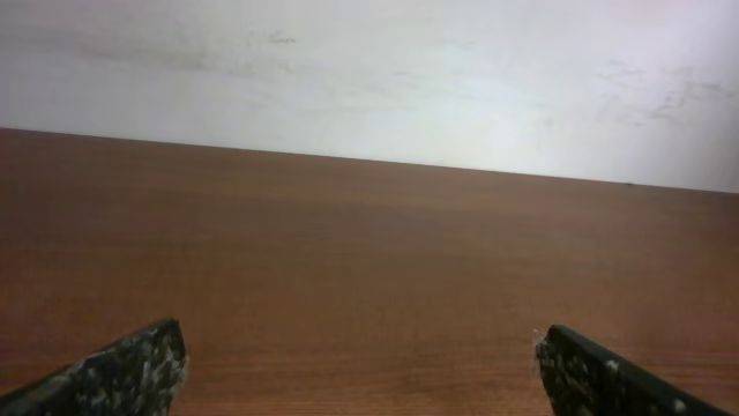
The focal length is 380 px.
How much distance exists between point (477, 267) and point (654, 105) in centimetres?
49.9

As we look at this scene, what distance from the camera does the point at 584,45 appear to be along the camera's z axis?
58.0 cm

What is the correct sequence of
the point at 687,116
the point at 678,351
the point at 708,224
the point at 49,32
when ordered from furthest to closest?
1. the point at 687,116
2. the point at 708,224
3. the point at 49,32
4. the point at 678,351

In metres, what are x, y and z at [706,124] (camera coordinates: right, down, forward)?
(0.610, -0.154, 0.673)

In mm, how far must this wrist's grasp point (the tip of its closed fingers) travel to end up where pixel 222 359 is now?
225

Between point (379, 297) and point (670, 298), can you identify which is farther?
point (670, 298)

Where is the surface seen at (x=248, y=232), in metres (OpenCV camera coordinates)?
(-0.135, 0.027, 0.415)

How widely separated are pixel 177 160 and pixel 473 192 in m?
0.45

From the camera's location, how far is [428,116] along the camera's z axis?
0.61 meters

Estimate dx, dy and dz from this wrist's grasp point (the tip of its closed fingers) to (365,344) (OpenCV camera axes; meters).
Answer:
(-0.003, 0.078, 0.211)

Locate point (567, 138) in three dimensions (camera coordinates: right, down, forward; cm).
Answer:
(34.8, -12.5, 65.8)

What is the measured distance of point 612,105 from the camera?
25.06 inches

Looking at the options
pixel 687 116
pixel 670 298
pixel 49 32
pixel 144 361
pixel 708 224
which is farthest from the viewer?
pixel 687 116

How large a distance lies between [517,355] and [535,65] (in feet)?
1.52

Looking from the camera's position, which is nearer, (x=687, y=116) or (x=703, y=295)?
(x=703, y=295)

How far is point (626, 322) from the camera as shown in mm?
373

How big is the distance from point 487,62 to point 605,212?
30.2cm

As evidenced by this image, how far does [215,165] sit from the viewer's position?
0.54 m

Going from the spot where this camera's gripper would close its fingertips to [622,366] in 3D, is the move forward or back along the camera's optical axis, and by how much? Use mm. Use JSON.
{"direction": "back", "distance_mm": 24}

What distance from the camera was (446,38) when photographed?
0.56 metres

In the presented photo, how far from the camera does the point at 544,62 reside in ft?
1.93

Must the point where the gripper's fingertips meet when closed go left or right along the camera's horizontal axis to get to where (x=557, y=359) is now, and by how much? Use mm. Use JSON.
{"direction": "right", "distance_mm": 46}

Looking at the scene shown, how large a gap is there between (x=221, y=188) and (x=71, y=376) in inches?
17.71

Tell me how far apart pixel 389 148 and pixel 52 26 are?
19.64 inches

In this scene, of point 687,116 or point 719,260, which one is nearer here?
point 719,260

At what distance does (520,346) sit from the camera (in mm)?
328

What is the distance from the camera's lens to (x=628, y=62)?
0.60 m
